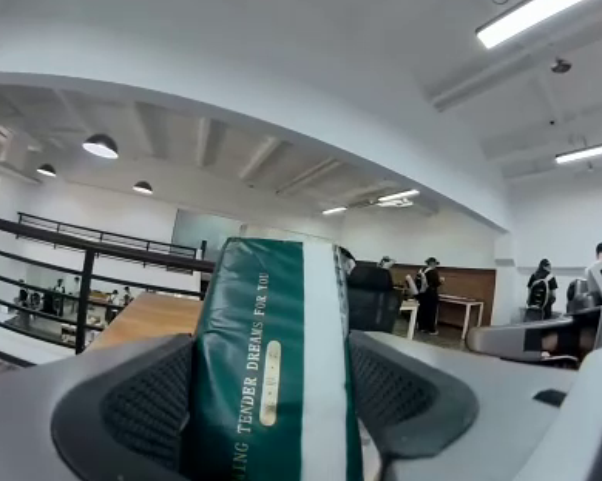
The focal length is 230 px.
how far past the point at (443, 90) is the point at (406, 270), depth-wise
[a] 2.9 metres [b] 1.8 metres
-> a
For my depth test, please say which of the point at (277, 215) and the point at (380, 36) is the farther object.
[a] the point at (380, 36) [b] the point at (277, 215)
-> b
Please report the distance between the lens and the point at (428, 167).
[a] 5.1 metres [b] 2.6 metres [c] 10.3 metres
-> b
how far is it the point at (380, 36) to the point at (428, 167)
[a] 1.6 metres [b] 0.9 metres [c] 3.0 metres [d] 0.5 metres
-> a
At what distance from the camera does the point at (451, 182) appear?
[a] 2.8 metres [b] 4.3 metres [c] 1.8 metres
-> a
If you stretched a string from the point at (277, 215) straight to the point at (406, 270), how long would it be?
[a] 3.9 metres [b] 5.6 metres
-> a
Give me the range from the camera to the point at (454, 93).
[a] 1.2 metres [b] 2.5 metres [c] 5.2 metres [d] 11.0 metres
-> b
